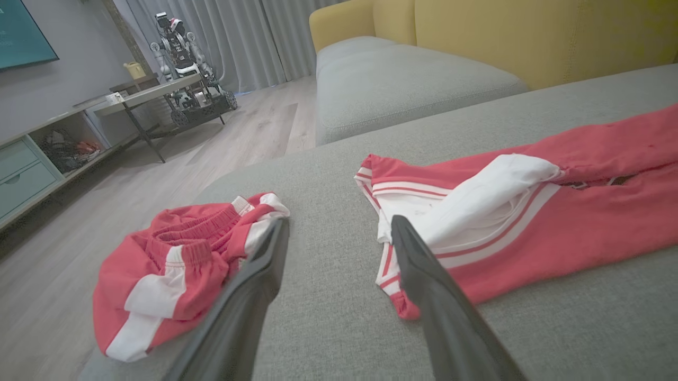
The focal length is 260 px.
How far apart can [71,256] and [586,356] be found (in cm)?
165.3

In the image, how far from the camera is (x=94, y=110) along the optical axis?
1.765 meters

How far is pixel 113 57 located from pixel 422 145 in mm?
3424

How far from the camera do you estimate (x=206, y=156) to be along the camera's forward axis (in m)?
1.737

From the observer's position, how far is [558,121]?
32.9cm

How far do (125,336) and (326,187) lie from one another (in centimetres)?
24.1

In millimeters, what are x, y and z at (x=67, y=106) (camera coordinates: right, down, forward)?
(-2190, -624, 2005)

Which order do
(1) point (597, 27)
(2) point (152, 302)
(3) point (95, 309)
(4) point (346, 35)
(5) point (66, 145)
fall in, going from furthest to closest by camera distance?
(4) point (346, 35) > (5) point (66, 145) > (1) point (597, 27) > (3) point (95, 309) > (2) point (152, 302)

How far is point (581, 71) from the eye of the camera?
1.817 ft

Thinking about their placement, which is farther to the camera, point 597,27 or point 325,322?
point 597,27

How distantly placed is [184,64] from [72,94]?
36.51 inches

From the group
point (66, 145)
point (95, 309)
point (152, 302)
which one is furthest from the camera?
point (66, 145)

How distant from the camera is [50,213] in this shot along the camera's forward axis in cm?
159.8

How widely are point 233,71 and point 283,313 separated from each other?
379.3cm

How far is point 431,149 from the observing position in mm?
349

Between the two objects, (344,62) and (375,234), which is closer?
(375,234)

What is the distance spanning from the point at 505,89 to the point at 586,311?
0.633m

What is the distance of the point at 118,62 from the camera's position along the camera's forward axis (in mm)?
2558

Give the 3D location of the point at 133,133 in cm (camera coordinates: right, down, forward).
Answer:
(-170.7, -41.3, 214.3)

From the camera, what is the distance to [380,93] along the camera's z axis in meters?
0.716

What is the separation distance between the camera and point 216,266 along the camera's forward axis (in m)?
0.221

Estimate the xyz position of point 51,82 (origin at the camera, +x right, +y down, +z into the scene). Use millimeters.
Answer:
(-2238, -790, 1905)

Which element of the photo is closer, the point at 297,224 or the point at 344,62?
the point at 297,224
